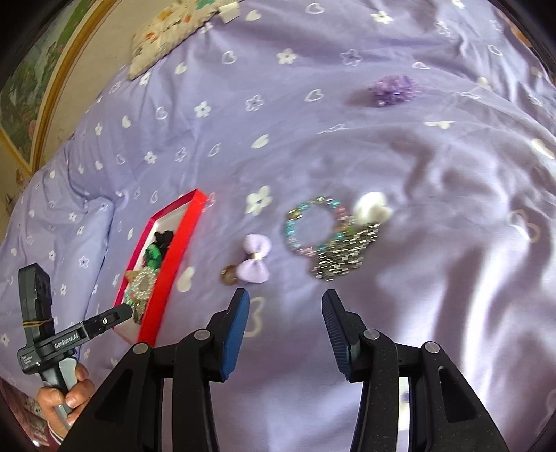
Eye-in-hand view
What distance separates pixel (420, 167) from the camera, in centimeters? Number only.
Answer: 16.0
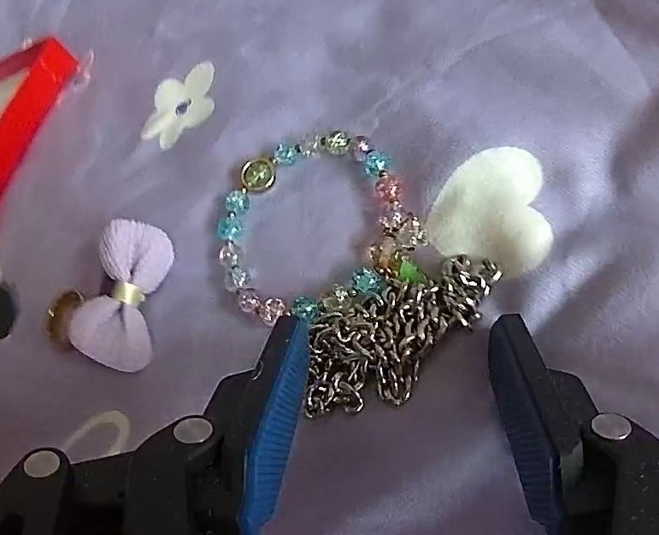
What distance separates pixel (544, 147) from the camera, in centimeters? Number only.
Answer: 13.2
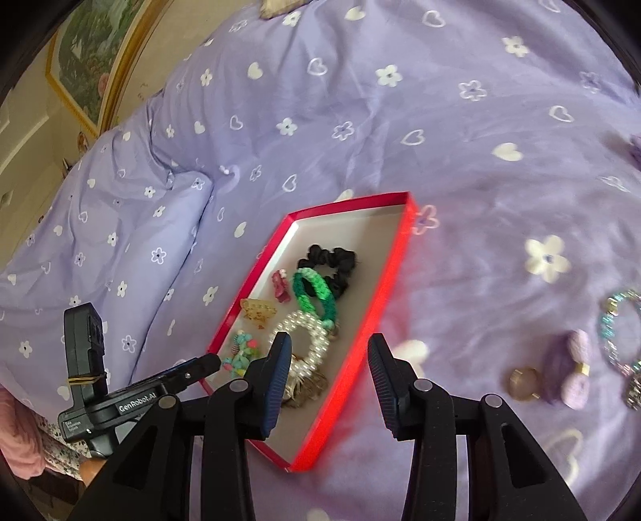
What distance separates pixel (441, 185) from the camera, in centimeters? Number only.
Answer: 24.5
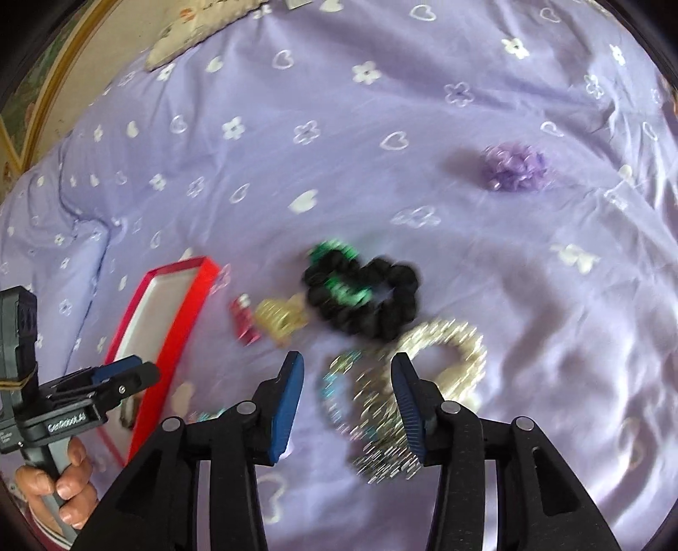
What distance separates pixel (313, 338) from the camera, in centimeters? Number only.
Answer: 19.6
